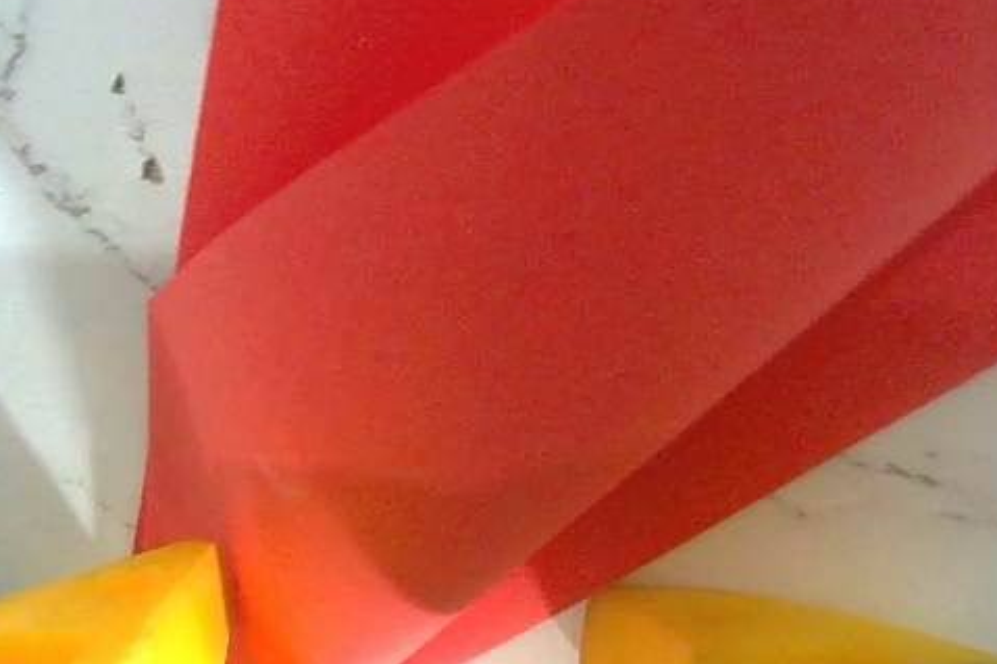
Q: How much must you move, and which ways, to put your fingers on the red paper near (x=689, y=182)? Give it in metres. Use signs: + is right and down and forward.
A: [+0.020, -0.051, -0.009]
